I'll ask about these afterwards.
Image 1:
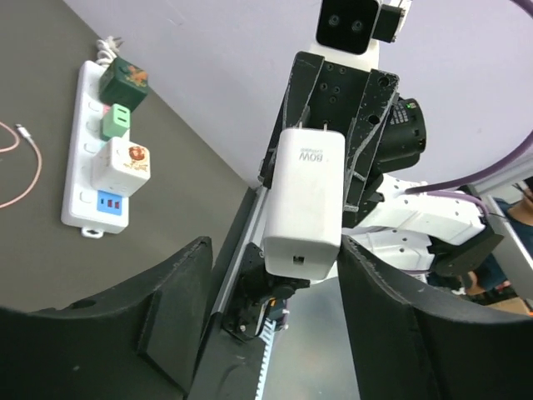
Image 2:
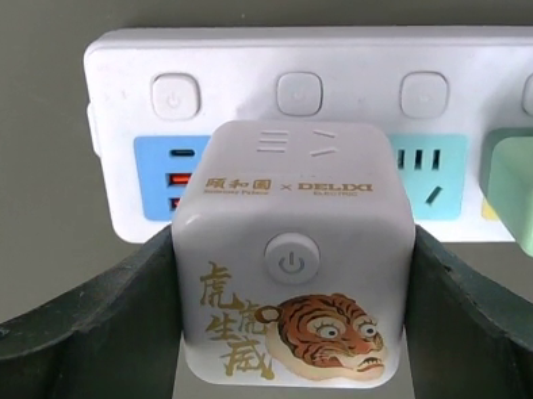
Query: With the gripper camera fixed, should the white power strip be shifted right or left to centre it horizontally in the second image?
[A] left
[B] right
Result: A
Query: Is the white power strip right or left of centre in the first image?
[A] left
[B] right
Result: A
